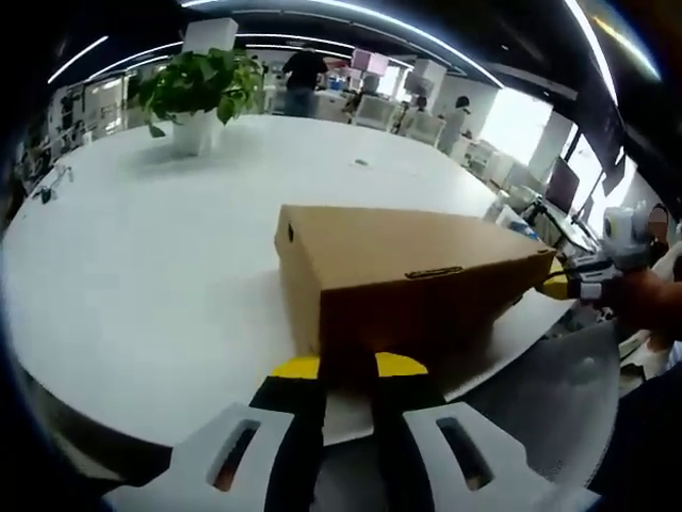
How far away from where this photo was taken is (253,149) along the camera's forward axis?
1.749ft

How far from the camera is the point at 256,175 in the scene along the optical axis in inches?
16.97

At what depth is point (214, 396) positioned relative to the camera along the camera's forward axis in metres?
0.145

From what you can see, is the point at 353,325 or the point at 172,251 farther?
the point at 172,251

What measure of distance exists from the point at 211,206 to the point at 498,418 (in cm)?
52.5

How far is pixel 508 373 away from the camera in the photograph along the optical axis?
0.743ft

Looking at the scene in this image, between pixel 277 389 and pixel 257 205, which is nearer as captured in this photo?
pixel 277 389

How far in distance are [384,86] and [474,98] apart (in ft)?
8.260

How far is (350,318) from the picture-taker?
9.4 cm

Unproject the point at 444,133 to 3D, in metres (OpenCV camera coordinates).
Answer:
(1.573, -1.979, 3.083)

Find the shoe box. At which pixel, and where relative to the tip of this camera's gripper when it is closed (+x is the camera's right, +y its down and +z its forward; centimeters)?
(410, 280), offset (3.0, -3.9, -2.6)

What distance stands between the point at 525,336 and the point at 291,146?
0.744 meters

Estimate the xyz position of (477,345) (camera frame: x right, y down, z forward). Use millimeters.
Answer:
(177, 125, 255)

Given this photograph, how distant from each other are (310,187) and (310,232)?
1.093 ft

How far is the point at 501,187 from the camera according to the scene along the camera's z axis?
3.971 meters

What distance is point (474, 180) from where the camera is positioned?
2.953 feet

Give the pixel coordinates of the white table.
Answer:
(160,267)

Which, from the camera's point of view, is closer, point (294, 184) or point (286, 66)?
point (294, 184)

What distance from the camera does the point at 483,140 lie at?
3945mm
